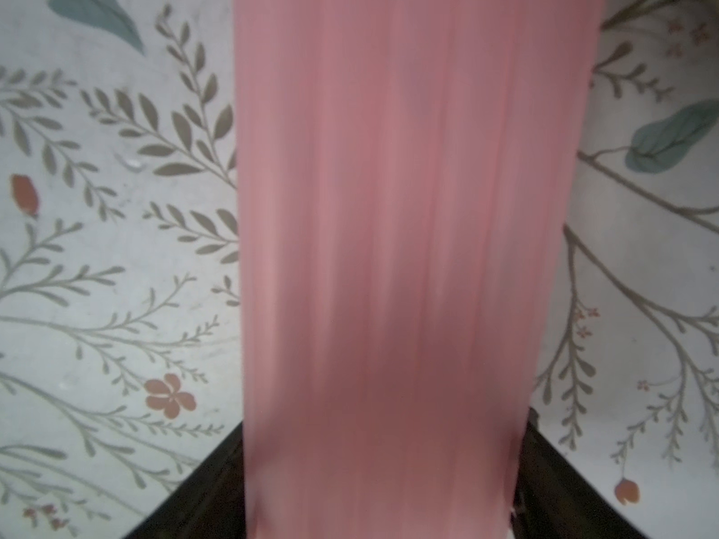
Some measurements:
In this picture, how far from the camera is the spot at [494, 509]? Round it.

9 cm.

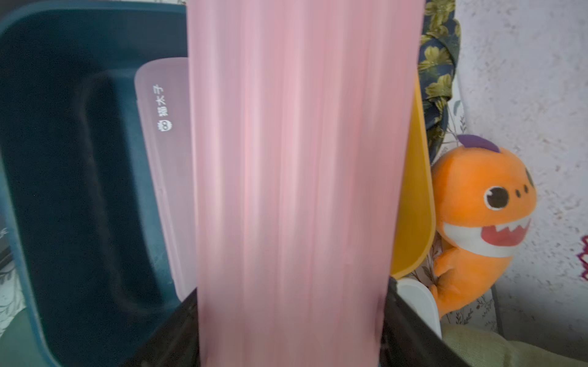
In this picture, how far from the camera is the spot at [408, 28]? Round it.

7 cm.

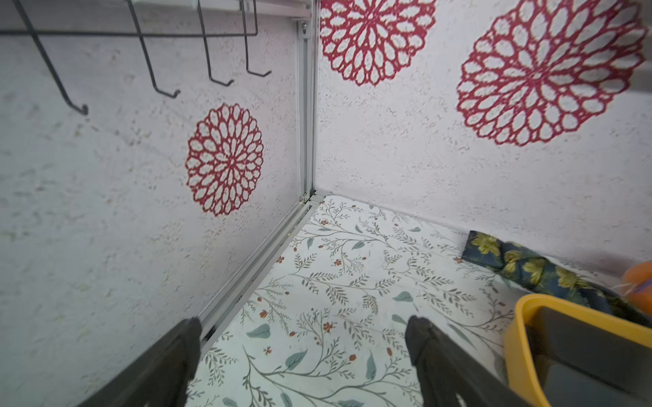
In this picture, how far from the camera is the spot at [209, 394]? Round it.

26 cm.

